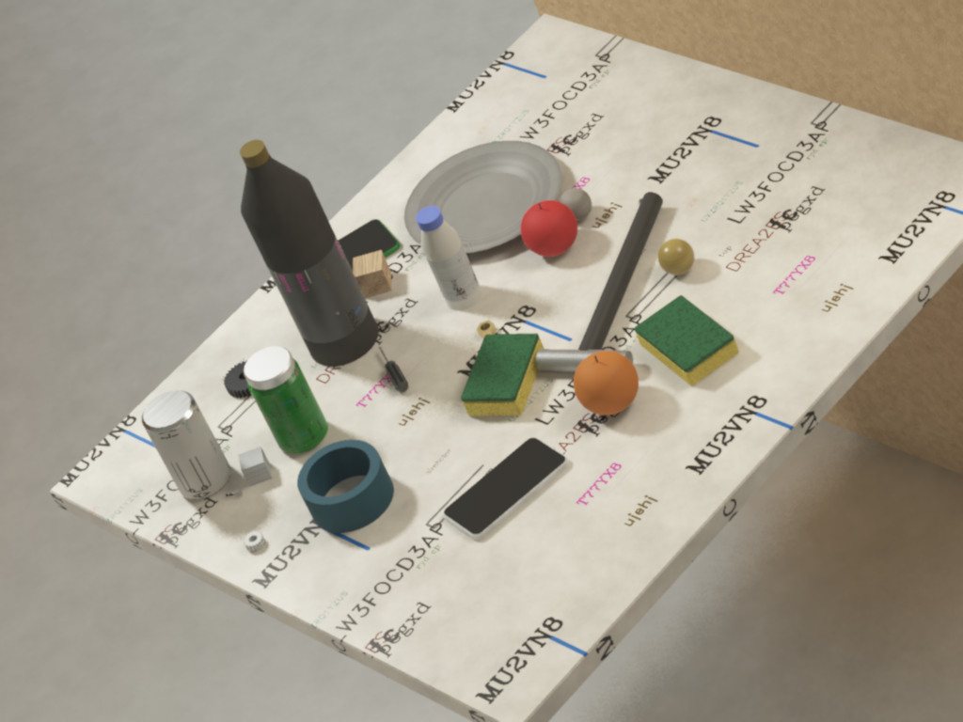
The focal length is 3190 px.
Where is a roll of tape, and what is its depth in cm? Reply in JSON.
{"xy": [353, 502], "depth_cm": 355.6}
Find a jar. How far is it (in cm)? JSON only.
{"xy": [285, 400], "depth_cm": 364.3}
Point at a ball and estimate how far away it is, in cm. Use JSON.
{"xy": [577, 202], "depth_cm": 381.9}
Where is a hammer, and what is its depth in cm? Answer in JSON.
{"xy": [608, 294], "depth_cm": 369.4}
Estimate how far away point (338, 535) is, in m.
3.587
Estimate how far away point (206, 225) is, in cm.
519.1
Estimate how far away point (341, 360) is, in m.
3.789
